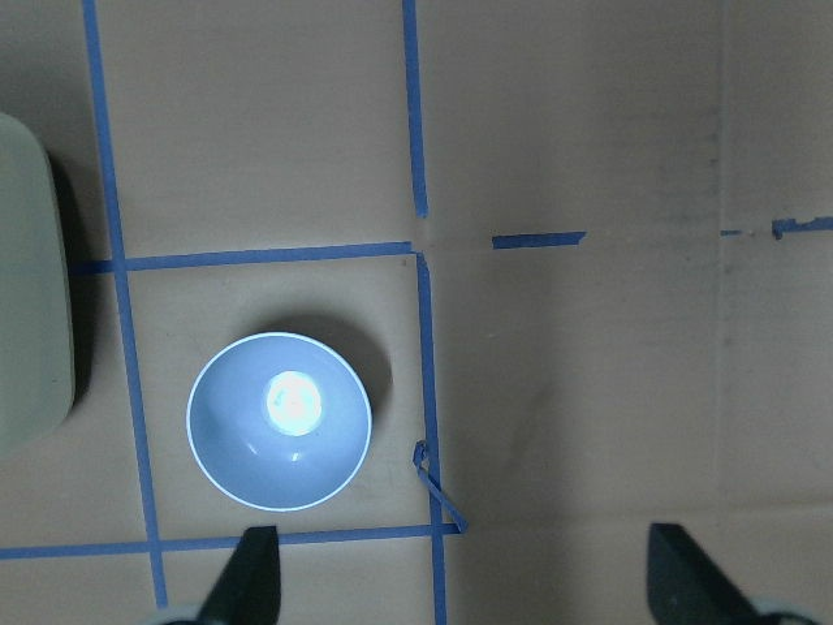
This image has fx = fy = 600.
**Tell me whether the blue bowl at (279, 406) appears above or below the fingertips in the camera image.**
Above.

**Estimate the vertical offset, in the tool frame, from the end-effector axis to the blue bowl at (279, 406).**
Down 5.3cm.

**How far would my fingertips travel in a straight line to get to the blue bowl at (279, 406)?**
Roughly 35.0cm.

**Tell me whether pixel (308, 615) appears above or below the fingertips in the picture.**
Below.

